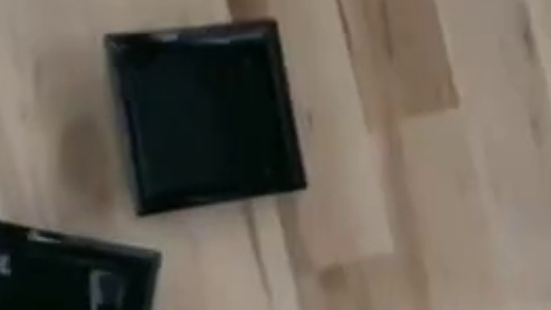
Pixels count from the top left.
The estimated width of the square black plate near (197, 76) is 6.3 cm.
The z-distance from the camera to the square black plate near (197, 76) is 24.5 cm.
